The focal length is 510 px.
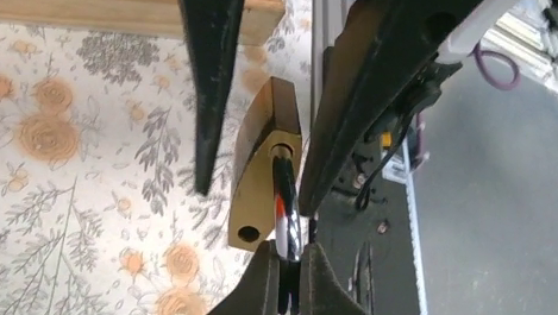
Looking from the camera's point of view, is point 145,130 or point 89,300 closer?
point 89,300

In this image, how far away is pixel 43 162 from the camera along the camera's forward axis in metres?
0.393

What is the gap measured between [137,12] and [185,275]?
0.796 feet

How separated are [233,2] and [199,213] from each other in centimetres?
32.2

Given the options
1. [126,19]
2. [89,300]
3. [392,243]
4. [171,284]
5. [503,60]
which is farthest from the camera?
[503,60]

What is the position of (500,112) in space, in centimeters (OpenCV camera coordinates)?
(33.2, -6.7, 75.6)

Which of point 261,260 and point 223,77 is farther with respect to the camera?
point 223,77

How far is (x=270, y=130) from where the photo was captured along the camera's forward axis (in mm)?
154

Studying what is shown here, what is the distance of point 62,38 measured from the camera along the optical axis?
1.507ft

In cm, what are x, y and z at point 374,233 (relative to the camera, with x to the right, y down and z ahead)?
(9.7, 7.7, 51.1)

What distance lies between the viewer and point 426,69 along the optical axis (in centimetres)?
46.5

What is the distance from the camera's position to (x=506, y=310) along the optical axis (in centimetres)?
54.8

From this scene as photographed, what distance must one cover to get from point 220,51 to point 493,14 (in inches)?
13.99

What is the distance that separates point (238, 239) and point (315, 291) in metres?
0.076

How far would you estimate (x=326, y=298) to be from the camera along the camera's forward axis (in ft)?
0.315

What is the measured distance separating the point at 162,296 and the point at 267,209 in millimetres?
249

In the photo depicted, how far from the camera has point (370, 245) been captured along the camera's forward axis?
0.501 metres

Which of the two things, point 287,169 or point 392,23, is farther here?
point 287,169

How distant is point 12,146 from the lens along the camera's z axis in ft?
1.276

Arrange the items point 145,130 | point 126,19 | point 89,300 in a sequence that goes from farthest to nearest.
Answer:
point 126,19 → point 145,130 → point 89,300

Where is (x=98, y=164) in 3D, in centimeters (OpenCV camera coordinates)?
(-14.4, 0.6, 41.4)

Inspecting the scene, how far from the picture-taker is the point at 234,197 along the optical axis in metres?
0.162

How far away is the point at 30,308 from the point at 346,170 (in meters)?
0.311
